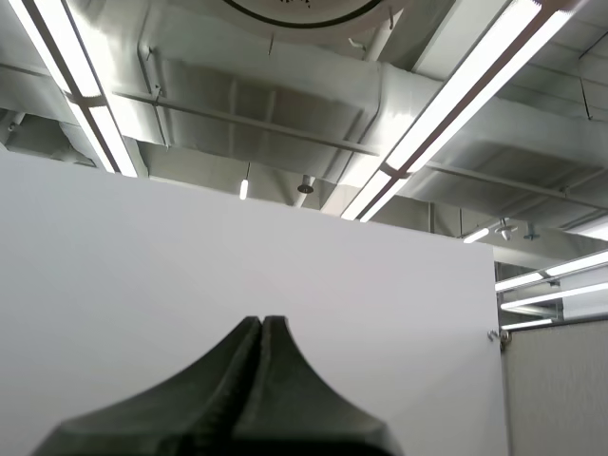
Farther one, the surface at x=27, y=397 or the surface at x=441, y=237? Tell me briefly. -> The surface at x=441, y=237 is the farther one.
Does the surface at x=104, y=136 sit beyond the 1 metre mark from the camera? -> Yes
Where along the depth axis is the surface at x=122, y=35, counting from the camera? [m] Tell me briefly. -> 1.78 metres from the camera.
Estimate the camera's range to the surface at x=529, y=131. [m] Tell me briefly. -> Approximately 2.12 metres.
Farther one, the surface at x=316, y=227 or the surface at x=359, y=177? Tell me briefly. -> The surface at x=359, y=177 lies farther out.
